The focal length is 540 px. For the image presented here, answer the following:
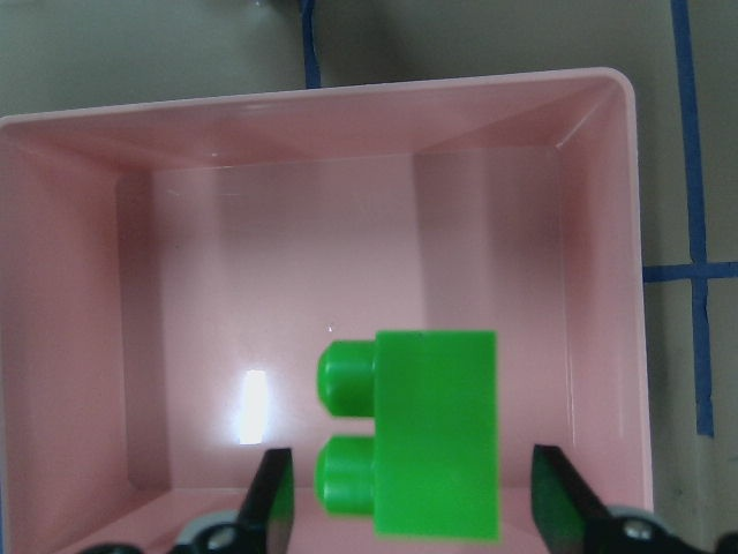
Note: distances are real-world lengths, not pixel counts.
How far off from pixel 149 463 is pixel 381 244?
0.221 m

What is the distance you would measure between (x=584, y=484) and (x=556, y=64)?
0.296 meters

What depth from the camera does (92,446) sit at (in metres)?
0.341

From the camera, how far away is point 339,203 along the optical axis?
14.14 inches

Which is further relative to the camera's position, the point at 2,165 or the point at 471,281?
the point at 471,281

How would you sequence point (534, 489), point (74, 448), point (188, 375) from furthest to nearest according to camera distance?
point (188, 375) > point (74, 448) > point (534, 489)

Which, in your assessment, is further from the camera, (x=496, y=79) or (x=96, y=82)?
(x=96, y=82)

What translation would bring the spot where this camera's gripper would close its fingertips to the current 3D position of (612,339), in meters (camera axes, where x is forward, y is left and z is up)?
(0.113, -0.111, 0.026)

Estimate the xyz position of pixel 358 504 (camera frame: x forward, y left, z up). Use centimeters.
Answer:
(16.9, 0.4, -7.2)

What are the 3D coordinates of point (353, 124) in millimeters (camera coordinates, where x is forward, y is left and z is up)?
(298, 10, 85)

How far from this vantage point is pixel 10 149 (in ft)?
0.937

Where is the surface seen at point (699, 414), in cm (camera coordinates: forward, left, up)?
(33.9, -20.8, -8.8)

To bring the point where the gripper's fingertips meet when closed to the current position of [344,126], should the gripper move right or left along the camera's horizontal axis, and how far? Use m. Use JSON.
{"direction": "left", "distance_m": 0.027}

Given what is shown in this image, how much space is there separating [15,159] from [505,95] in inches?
10.32

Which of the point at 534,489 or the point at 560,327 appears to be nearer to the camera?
the point at 534,489

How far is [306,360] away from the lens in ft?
1.186

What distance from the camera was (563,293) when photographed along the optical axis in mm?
345

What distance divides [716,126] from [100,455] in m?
0.448

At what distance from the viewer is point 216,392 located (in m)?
0.368

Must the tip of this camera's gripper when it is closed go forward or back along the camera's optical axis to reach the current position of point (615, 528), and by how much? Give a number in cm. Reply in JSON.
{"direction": "back", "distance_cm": 5.2}

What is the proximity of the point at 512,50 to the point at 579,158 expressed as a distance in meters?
0.093

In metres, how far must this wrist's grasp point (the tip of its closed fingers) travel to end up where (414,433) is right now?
0.013

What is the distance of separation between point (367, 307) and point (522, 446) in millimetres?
135

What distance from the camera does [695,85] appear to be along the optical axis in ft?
1.112

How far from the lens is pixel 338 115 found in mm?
285

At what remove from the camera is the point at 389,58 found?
1.174ft

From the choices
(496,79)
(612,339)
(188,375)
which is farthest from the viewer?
(188,375)
